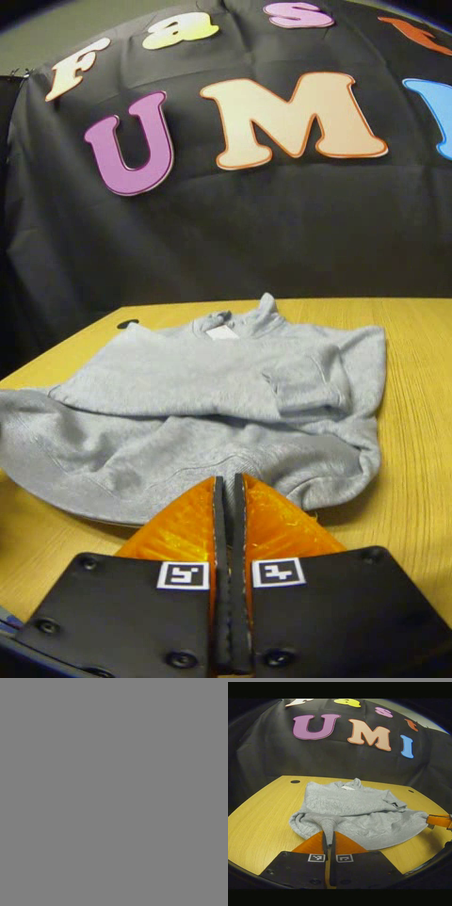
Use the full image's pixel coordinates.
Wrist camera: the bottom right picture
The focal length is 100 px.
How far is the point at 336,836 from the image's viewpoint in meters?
0.12

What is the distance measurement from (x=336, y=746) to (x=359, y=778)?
30.8 centimetres

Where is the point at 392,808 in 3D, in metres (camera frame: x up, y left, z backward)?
(-0.058, -0.187, -0.316)

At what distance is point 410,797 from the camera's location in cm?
51.7

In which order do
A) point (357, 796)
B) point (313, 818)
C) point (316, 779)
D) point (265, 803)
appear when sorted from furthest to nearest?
point (316, 779) → point (357, 796) → point (265, 803) → point (313, 818)

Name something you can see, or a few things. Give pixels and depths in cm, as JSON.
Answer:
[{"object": "grey garment", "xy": [350, 813], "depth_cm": 28.2}, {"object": "black cloth wall", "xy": [324, 759], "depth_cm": 59.2}, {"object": "yellow wooden table", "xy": [256, 828], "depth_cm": 16.3}, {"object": "small white tag", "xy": [347, 787], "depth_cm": 48.7}]

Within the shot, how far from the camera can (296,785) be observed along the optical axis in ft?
1.52

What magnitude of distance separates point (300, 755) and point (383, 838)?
622 mm

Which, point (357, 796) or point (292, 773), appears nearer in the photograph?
point (357, 796)

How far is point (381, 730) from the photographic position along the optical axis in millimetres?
563

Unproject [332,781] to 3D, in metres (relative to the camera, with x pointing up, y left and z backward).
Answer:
(0.085, 0.046, -0.599)

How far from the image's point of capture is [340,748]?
0.58 metres

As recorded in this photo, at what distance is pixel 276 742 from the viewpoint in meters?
0.45

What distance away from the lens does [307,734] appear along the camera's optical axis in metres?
0.47

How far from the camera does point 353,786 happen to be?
1.689 feet

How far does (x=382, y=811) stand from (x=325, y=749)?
0.51m

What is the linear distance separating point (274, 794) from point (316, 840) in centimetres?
33.6

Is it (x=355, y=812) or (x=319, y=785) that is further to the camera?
(x=319, y=785)
